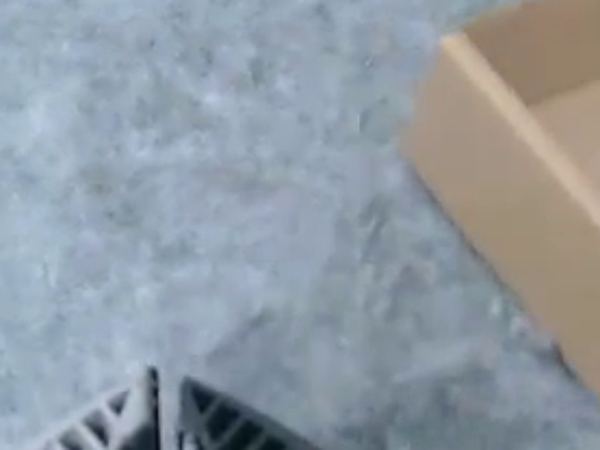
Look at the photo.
- Tell me how far it is between the spot at pixel (x=438, y=252) and the spot at pixel (x=479, y=197). Give it in inches. Digits only.
= 0.7
- Where along the depth axis is the spot at pixel (x=291, y=245), counting from the camera? Give it in inches. Digits only.
= 8.5
- the spot at pixel (x=139, y=407) further than 3 inches from cam
= yes
